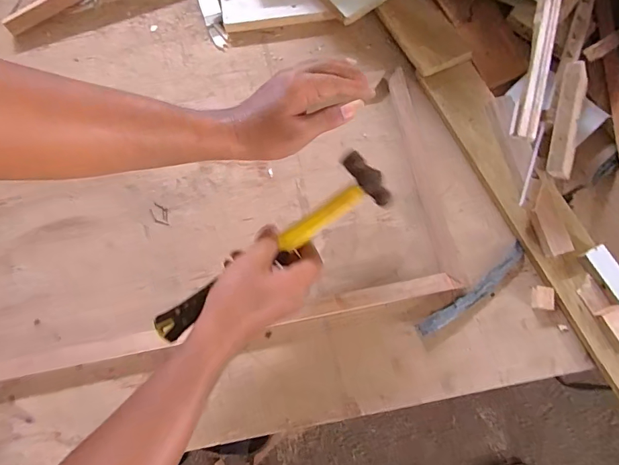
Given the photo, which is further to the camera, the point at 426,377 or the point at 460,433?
the point at 460,433

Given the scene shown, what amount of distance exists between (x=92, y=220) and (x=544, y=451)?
4.329 feet

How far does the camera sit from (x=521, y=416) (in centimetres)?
122.3

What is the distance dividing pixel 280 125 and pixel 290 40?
1.024 feet

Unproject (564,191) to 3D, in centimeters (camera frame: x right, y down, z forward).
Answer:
(34.5, -5.5, 55.3)

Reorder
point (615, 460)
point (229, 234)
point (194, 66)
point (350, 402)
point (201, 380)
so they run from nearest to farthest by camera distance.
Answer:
point (201, 380)
point (350, 402)
point (229, 234)
point (194, 66)
point (615, 460)

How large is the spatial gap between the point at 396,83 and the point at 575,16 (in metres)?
0.253

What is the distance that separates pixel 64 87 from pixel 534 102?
0.490 m

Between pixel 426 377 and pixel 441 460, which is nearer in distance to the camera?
pixel 426 377

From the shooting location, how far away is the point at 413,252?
0.539 m

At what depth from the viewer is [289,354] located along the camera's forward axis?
0.506 meters

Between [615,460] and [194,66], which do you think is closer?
[194,66]

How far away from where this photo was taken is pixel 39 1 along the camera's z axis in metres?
0.629

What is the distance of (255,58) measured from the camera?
61.9 centimetres

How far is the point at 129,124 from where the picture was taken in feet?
1.151

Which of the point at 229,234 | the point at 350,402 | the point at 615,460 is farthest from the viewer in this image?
the point at 615,460

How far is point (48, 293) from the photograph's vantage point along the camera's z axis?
0.528 metres

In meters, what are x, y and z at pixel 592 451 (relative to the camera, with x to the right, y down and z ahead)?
(0.815, 0.629, 1.180)

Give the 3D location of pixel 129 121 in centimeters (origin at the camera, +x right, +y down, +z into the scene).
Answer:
(-15.3, -9.5, 35.0)

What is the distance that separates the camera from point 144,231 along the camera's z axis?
0.543 m

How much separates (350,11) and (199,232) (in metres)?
0.394

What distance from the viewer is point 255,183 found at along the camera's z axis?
56.6 centimetres

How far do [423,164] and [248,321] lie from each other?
1.110 ft
